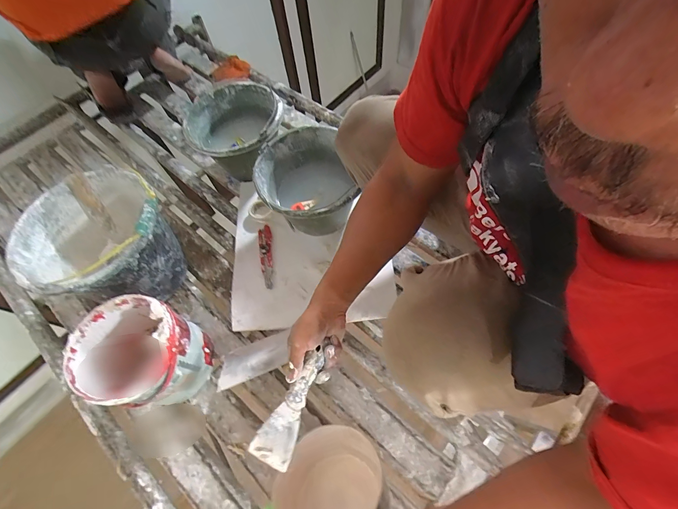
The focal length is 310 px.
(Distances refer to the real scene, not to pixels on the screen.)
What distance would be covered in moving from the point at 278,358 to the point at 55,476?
2.330 meters

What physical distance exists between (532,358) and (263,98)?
32.55 inches

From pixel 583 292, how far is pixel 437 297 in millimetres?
123

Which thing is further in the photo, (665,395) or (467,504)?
(467,504)

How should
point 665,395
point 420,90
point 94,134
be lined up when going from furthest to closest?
point 94,134 → point 420,90 → point 665,395

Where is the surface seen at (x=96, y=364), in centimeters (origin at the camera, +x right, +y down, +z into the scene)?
(-48.5, 21.9, 62.5)

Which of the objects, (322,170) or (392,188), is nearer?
(392,188)

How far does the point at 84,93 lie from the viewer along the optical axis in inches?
42.31

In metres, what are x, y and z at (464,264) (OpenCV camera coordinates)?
(0.145, 0.011, 0.362)

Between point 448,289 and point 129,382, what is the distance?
0.696m

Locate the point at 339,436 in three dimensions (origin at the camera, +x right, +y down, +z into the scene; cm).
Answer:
(0.1, 34.3, 58.9)

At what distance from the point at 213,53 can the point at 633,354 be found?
4.383ft

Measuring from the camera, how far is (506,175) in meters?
0.232

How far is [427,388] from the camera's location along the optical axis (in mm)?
302

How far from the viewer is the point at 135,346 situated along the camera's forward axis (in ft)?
2.192

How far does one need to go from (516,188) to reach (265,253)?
0.610 meters

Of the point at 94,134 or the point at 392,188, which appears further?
the point at 94,134

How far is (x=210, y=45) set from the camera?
107.8 centimetres

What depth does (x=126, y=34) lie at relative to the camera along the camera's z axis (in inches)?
29.13

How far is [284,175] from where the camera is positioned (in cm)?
75.1

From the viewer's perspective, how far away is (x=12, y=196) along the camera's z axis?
86.8cm

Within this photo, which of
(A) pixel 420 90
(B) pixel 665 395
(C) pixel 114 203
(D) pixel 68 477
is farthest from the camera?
(D) pixel 68 477

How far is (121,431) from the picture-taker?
2.074 ft
